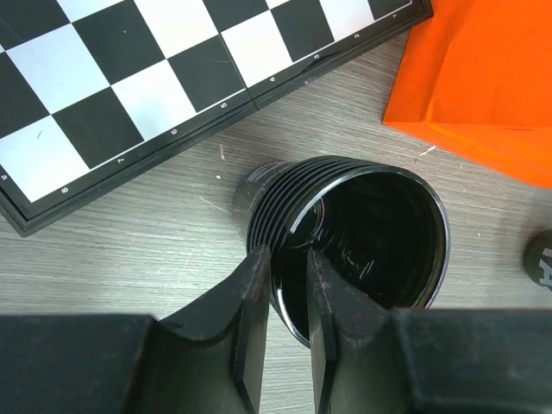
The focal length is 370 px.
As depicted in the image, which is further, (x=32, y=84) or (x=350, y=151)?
(x=350, y=151)

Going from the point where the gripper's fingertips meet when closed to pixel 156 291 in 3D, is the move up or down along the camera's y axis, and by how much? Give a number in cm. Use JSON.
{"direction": "down", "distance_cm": 4.2}

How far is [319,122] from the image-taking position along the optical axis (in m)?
0.286

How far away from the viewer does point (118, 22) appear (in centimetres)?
21.0

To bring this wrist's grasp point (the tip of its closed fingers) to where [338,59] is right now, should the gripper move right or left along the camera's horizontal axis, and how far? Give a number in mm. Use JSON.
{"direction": "right", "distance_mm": 39}

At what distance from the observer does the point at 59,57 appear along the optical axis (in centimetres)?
20.5

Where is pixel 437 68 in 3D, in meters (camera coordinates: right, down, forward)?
(0.113, -0.096, 0.254)

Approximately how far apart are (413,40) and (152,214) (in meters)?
0.238

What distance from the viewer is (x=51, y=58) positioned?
204 millimetres

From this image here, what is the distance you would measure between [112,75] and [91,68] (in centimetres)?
1.1

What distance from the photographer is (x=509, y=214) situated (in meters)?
0.379

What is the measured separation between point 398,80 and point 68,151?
241mm

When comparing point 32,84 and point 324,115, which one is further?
point 324,115

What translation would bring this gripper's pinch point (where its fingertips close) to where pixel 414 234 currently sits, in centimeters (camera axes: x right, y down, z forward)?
(6.4, -0.5, 3.3)

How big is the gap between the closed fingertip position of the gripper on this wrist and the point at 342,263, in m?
0.073

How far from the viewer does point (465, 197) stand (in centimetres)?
35.4

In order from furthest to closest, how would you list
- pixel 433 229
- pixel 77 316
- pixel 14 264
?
pixel 14 264, pixel 433 229, pixel 77 316

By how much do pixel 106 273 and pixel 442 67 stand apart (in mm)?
268

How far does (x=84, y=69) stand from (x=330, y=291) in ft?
0.631

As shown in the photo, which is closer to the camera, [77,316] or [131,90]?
[77,316]

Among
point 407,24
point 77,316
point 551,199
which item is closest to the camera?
point 77,316

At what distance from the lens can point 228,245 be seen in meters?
0.282

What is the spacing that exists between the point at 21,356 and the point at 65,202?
21.2 centimetres

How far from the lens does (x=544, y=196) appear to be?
1.288ft

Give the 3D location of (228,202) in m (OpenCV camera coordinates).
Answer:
(-0.034, -0.003, 0.276)

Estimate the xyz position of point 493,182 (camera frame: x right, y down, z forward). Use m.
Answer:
(0.219, -0.025, 0.362)

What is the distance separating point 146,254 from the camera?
26.3 cm
